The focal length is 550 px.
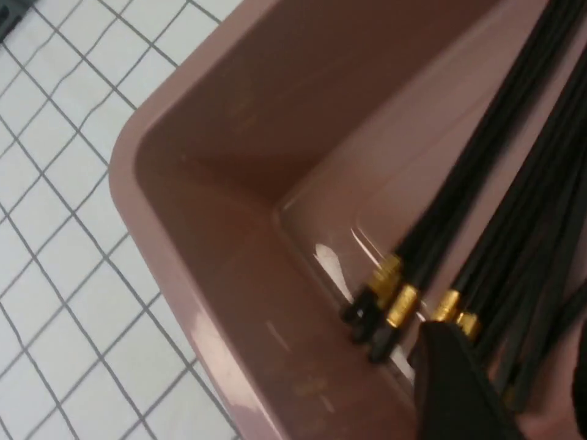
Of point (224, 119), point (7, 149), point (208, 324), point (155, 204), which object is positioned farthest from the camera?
point (7, 149)

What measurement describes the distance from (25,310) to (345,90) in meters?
0.263

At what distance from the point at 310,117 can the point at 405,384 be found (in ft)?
0.462

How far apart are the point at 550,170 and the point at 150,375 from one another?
0.792 feet

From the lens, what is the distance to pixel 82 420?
33.4 centimetres

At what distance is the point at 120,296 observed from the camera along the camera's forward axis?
349mm

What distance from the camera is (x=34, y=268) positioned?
1.274 ft

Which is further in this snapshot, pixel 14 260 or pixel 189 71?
pixel 14 260

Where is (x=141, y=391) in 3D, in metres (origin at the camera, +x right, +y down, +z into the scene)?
(-0.089, 0.100, 0.323)

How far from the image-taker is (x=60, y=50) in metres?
0.448

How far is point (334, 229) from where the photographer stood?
0.296 meters

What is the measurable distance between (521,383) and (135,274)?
229 mm

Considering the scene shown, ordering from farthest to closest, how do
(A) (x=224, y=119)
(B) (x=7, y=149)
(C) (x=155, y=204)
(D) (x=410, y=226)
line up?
(B) (x=7, y=149) > (D) (x=410, y=226) > (A) (x=224, y=119) > (C) (x=155, y=204)

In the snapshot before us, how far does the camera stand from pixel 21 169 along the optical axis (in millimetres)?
425

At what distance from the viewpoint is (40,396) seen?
1.159 ft

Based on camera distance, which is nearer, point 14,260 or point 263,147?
point 263,147

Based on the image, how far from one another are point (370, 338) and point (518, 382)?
6.9 cm

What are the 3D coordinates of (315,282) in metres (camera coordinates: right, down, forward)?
(0.011, 0.033, 0.290)

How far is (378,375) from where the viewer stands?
26.3 cm

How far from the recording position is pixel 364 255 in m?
0.285

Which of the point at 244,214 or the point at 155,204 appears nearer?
the point at 155,204

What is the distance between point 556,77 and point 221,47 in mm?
162

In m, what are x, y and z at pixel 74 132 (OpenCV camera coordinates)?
(-0.161, -0.064, 0.412)
